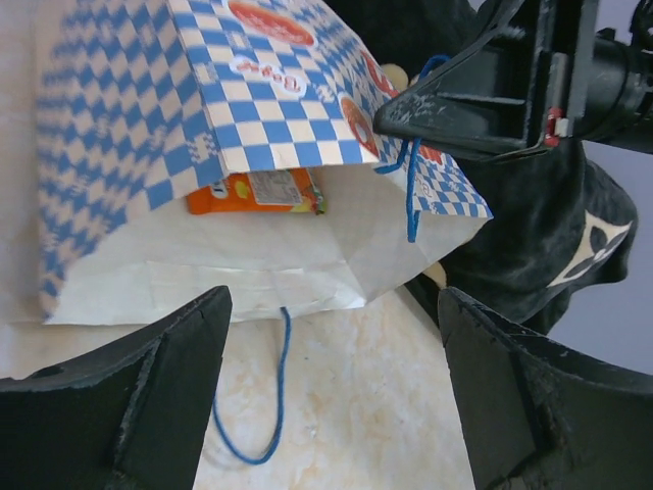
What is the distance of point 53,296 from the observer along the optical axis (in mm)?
222

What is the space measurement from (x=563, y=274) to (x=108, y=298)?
1.740 feet

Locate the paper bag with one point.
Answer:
(122,123)

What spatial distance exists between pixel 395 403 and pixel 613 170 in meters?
0.502

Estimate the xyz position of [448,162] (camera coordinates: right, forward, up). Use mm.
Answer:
(98, 333, 69)

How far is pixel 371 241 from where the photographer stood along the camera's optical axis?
16.32 inches

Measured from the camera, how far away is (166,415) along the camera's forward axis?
3.70 inches

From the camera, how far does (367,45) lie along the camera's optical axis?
48.3 cm

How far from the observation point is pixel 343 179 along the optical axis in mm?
448

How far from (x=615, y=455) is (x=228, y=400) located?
0.869 ft

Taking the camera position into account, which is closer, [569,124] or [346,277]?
[569,124]

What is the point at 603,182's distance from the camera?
1.733ft

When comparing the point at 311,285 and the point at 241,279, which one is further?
the point at 311,285

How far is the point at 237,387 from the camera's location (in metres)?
0.293

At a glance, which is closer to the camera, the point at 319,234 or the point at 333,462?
the point at 333,462

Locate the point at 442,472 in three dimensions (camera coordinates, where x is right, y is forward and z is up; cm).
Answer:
(11.6, 41.5, -23.8)

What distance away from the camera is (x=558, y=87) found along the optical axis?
0.205m

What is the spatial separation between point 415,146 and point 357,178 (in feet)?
0.696
